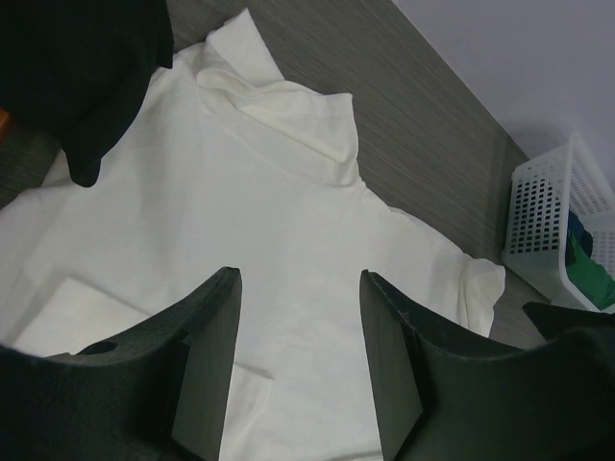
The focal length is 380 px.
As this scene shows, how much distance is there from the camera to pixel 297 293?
0.358m

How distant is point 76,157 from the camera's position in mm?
213

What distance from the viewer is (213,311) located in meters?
0.104

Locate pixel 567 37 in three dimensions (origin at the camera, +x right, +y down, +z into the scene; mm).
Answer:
(330, -248, 475)

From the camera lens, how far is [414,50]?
1.671 ft

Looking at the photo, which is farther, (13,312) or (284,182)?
(284,182)

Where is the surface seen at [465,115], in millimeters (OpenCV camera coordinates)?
(247, -184, 590)

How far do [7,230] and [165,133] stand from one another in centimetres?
11.7

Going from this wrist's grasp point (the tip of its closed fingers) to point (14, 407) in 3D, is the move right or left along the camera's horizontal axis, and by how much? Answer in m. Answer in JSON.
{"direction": "left", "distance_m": 0.027}

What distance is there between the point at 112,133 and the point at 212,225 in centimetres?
11.3

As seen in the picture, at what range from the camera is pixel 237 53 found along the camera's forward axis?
31.3 cm

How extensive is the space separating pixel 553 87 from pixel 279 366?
1.841 ft

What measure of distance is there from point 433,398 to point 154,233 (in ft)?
0.824

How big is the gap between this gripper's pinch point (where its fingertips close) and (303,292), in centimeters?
21.7

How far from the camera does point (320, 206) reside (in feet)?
1.238

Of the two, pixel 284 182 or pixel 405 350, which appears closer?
pixel 405 350

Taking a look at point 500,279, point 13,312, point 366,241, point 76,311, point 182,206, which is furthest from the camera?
point 500,279

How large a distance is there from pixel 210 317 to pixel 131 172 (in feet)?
0.670

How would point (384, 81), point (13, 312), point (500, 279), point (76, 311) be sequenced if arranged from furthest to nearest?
1. point (500, 279)
2. point (384, 81)
3. point (76, 311)
4. point (13, 312)

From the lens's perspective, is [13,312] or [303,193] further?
[303,193]

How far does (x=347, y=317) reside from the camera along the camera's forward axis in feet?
1.303

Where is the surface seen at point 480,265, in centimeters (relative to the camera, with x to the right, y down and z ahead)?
(24.1, 4.6, 52.6)

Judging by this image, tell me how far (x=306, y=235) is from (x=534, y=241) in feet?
1.393

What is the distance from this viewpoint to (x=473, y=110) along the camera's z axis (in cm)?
60.7

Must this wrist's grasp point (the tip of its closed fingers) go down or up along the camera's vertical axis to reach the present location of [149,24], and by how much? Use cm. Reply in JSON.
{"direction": "up", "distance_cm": 13.4}

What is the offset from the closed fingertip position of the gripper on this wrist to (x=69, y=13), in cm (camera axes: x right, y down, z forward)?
(-11.1, -12.3, 3.0)

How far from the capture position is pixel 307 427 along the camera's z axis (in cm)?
35.6
